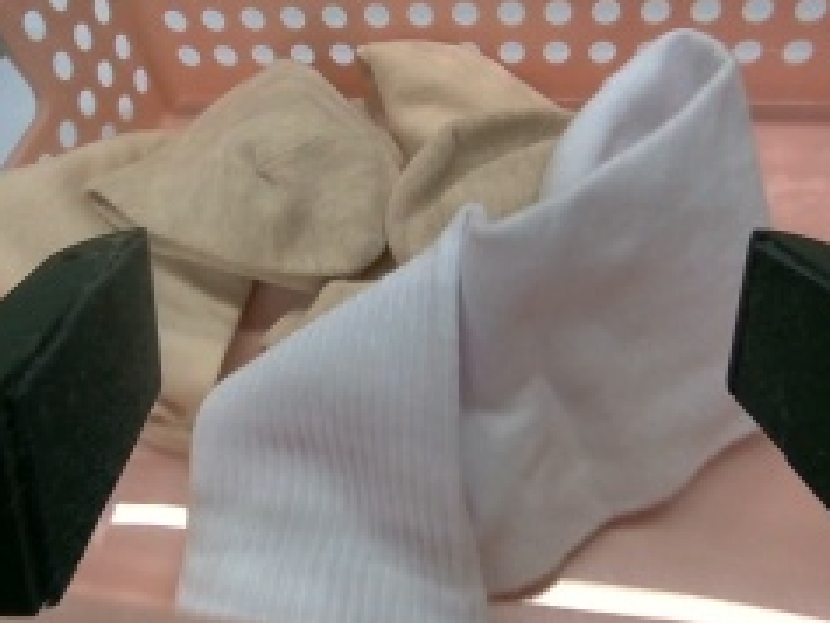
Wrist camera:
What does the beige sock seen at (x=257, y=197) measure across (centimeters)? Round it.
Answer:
7 cm.
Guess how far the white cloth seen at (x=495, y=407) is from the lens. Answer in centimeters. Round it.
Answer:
16 cm.
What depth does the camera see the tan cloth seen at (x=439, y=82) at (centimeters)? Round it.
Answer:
24 cm.
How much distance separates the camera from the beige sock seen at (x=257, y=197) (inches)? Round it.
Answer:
8 in.
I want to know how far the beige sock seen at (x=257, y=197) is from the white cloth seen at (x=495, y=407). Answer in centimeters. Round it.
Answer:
9 cm.
